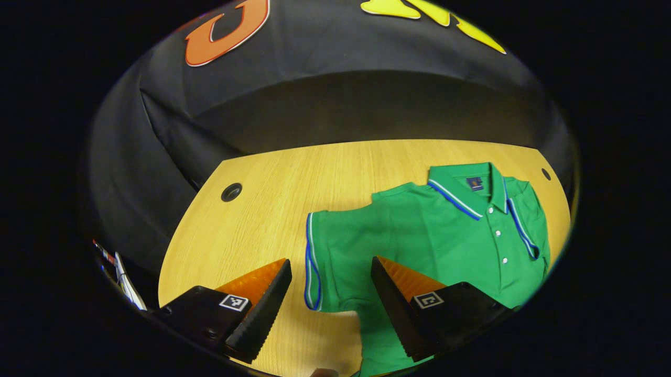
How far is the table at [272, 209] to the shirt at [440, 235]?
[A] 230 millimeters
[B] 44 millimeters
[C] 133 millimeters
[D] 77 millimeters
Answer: A
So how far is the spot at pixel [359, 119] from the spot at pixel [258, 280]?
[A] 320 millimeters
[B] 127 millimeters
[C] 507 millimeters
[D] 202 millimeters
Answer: A
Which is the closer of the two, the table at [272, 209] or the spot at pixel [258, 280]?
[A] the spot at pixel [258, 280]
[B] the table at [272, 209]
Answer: A
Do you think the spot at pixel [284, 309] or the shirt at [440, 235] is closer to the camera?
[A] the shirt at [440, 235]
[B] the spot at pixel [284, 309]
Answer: B
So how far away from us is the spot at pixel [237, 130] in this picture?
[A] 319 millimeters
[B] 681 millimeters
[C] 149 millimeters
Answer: A
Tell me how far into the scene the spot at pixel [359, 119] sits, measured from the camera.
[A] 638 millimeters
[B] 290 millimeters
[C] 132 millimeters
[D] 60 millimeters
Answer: B
